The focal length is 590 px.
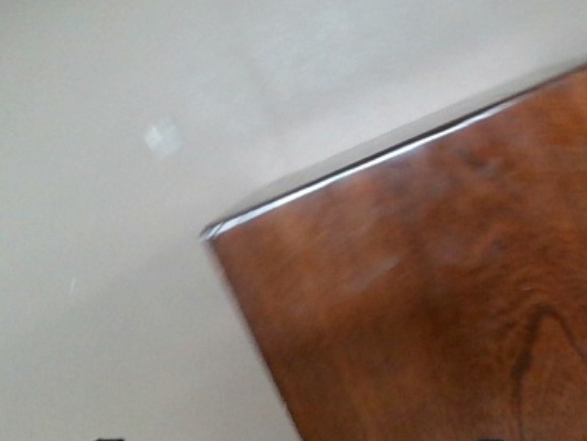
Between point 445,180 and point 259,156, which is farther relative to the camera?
point 259,156

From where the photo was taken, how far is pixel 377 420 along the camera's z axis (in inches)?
13.25

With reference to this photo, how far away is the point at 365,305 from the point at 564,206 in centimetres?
12.1

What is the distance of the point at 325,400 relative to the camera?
1.108 ft

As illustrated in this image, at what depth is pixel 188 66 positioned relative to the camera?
1.716 feet

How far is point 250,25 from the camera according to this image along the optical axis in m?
0.512

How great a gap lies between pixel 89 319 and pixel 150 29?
271 millimetres

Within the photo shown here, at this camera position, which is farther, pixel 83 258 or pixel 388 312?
pixel 83 258

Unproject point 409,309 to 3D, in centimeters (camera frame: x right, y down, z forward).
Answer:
(6.5, 4.9, 32.4)

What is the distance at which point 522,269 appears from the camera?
0.314 m

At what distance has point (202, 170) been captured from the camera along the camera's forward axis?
53.6 cm

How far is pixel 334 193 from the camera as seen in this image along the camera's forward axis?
1.047ft

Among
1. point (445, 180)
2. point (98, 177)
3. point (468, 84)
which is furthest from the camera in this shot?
point (98, 177)

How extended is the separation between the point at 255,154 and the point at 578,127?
0.294 meters

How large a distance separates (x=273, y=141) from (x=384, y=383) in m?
0.262

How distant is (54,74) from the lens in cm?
53.5

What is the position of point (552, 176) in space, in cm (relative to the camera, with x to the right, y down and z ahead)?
(13.8, -2.4, 30.5)

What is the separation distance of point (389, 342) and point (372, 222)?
0.227 feet

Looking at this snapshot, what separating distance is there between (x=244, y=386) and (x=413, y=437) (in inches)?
10.22

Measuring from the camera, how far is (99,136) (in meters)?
0.540

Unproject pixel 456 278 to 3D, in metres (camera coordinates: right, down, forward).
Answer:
(0.090, 0.032, 0.319)

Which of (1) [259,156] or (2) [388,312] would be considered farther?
(1) [259,156]

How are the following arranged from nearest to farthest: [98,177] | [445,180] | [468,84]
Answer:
[445,180]
[468,84]
[98,177]
